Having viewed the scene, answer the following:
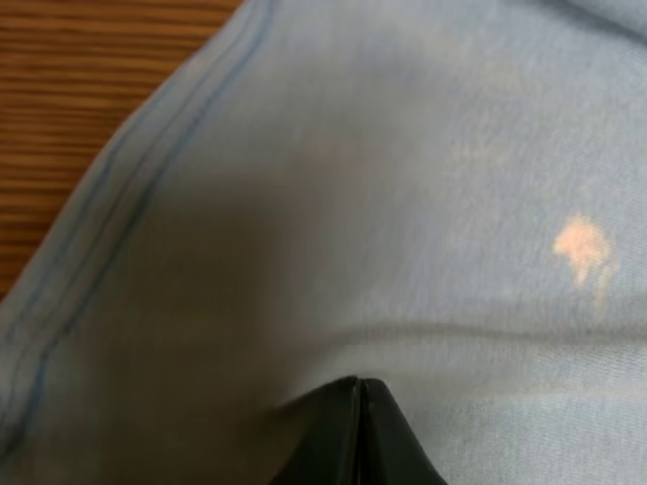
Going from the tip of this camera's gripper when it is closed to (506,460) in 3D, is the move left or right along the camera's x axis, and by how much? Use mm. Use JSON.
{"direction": "right", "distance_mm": 36}

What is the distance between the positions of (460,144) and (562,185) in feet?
0.09

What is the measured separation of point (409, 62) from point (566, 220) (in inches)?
2.19

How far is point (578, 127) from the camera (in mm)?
107

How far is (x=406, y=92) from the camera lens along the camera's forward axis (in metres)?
0.10

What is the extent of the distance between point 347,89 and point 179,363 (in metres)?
0.07

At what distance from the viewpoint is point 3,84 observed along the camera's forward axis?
0.333 ft

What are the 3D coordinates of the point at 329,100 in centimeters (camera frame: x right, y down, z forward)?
(0.2, -3.4, 10.4)

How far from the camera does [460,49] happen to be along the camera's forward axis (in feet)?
0.35

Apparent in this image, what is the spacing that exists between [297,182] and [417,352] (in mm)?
48

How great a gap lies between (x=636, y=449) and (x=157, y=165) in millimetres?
135

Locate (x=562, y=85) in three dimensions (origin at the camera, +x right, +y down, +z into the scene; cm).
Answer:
(6.1, -4.0, 10.7)

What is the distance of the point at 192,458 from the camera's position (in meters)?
0.10

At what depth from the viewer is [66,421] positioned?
98mm

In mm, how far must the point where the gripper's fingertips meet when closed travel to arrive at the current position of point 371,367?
8

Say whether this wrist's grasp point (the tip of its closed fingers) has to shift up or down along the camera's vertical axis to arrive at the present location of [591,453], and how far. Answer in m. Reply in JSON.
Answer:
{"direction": "down", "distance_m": 0.018}

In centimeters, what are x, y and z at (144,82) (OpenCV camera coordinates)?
(-4.0, -3.6, 10.3)

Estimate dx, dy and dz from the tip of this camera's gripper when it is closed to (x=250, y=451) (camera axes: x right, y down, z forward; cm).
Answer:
(-2.4, 1.3, 0.4)

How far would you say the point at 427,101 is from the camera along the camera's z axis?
0.10m

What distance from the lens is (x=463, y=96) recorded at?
10.6 cm

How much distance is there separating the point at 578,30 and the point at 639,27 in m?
0.02

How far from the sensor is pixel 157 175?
0.10 meters
